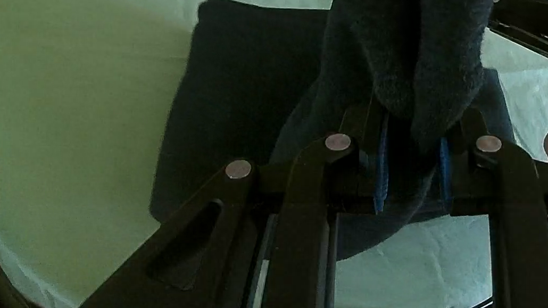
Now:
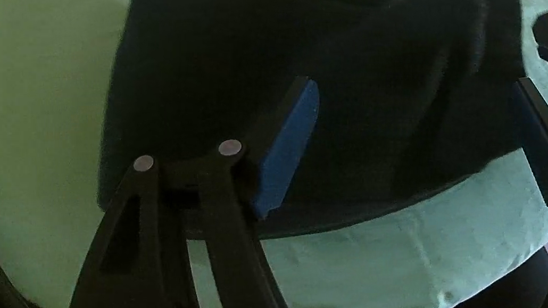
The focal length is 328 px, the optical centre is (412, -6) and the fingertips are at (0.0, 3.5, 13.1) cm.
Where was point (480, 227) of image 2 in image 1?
[487, 256]
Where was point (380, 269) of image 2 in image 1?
[403, 282]
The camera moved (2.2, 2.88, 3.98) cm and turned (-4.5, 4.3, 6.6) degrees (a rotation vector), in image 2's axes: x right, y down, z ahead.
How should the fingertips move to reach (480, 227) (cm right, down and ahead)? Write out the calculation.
Same point in image 1: (487, 256)
Lens distortion: too large to triangulate
Estimated depth: about 17.6 cm
Right of the camera: about 4.5 cm
Down from the camera: about 15.6 cm
From the fingertips = (right, down, depth) - fingertips = (4.5, 15.6, 17.6) - (0.0, 3.5, 13.1) = (4.5, 12.1, 4.5) cm
Between the fingers? no
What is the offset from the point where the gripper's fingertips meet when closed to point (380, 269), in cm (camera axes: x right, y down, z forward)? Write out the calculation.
Same point in image 1: (403, 282)
Lens distortion: too large to triangulate
Estimated depth: about 14.2 cm
Right of the camera: about -1.9 cm
Down from the camera: about 16.2 cm
From the fingertips = (right, down, depth) - fingertips = (-1.9, 16.2, 14.2) - (0.0, 3.5, 13.1) = (-1.9, 12.7, 1.1) cm
Between the fingers? no
